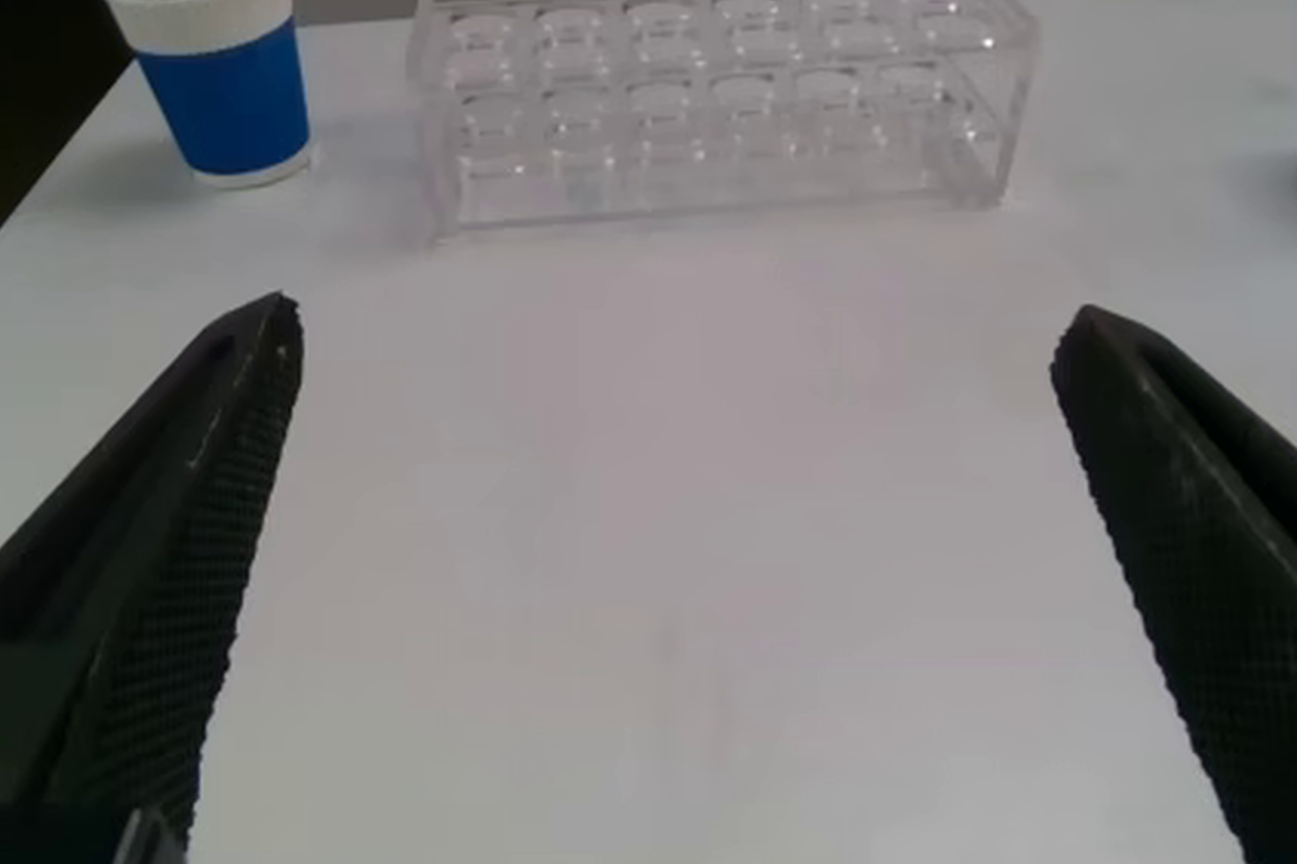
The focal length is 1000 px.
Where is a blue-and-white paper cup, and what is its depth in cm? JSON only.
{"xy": [210, 38], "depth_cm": 40.5}
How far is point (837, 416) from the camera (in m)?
0.32
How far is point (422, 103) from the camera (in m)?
0.37
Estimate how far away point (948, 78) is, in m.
0.39
